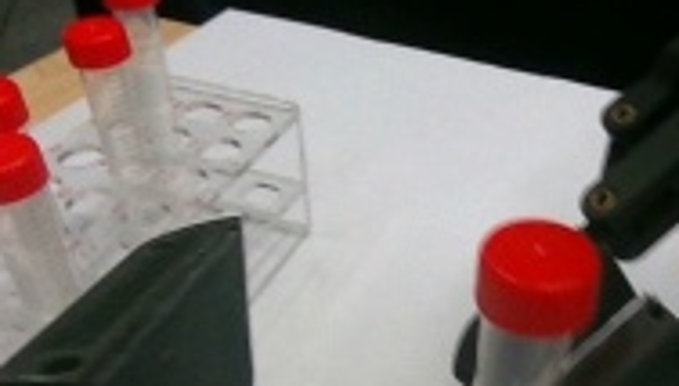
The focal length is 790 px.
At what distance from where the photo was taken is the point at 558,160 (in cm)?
43.7

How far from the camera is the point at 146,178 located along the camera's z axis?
1.055 ft

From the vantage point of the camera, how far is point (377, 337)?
0.337 metres

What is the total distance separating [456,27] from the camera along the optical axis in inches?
43.68

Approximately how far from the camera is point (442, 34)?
1.143 meters

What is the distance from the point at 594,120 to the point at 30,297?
0.337m

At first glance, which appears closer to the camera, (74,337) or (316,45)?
(74,337)

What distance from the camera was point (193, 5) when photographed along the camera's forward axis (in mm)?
1605

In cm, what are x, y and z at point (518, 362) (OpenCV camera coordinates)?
(3.3, 3.1, 13.8)

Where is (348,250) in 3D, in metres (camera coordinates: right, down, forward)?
(0.006, 0.028, 0.386)

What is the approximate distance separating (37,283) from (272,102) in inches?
5.49

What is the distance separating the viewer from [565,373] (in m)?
0.145

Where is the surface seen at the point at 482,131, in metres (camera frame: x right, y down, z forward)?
(0.087, -0.037, 0.470)

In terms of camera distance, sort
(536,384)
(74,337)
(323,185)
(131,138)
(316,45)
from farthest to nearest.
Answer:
(316,45), (323,185), (131,138), (536,384), (74,337)

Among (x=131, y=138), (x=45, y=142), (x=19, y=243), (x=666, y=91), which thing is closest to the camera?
(x=666, y=91)

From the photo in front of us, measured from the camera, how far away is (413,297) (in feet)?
1.165

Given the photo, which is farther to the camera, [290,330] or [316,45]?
[316,45]

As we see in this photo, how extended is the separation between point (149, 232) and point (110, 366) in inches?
8.72

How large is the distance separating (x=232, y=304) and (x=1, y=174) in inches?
5.75

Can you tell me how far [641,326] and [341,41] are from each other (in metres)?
0.465

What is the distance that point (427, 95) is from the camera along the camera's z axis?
50.9 centimetres

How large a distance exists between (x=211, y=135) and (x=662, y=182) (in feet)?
0.717

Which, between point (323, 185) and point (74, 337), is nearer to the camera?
point (74, 337)
